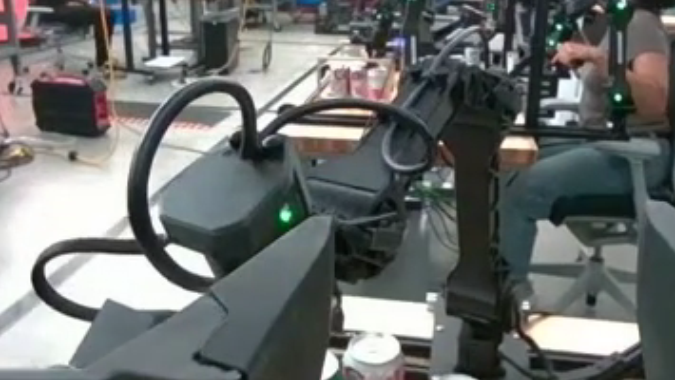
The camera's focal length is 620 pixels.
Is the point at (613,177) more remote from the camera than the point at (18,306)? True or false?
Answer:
False
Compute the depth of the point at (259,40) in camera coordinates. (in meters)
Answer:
6.02 m
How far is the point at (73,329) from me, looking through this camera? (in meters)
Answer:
2.43 m
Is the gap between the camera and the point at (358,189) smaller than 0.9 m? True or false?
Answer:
True
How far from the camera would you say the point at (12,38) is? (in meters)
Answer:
5.10 m
